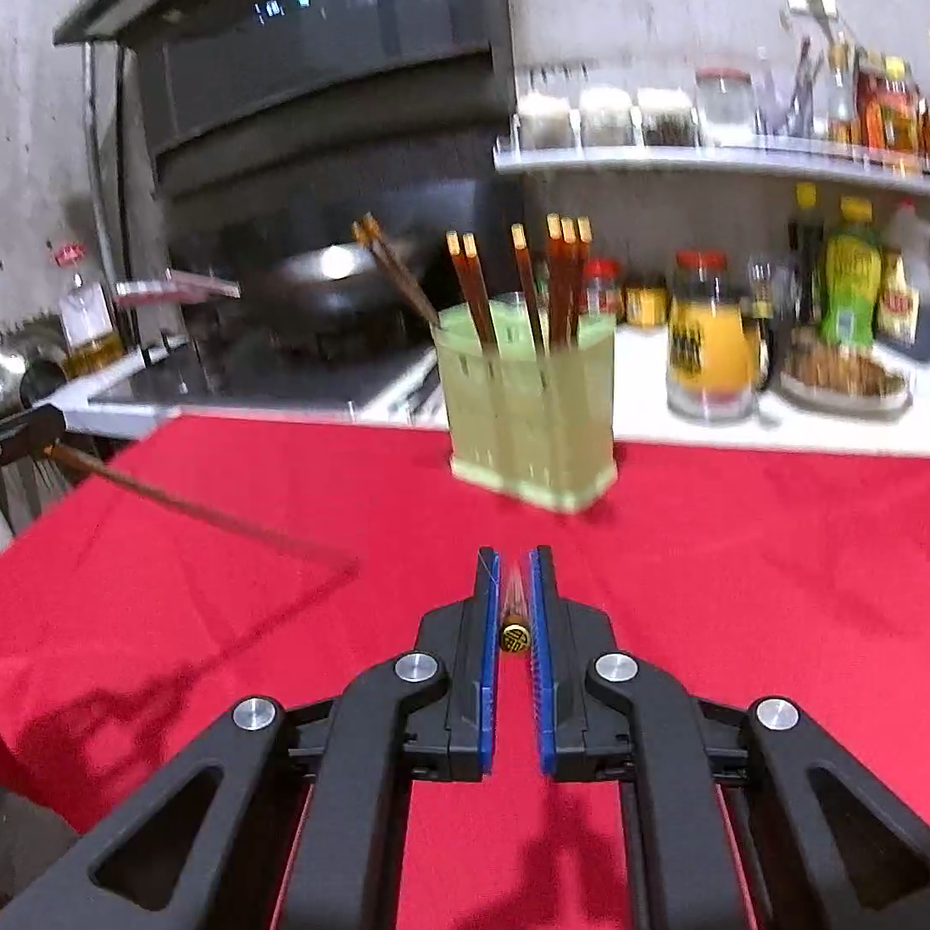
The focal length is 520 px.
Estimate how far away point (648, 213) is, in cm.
78.7
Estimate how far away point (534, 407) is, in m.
0.387
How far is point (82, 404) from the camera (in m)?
0.815
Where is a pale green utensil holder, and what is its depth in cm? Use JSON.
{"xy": [531, 420], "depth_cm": 39.6}
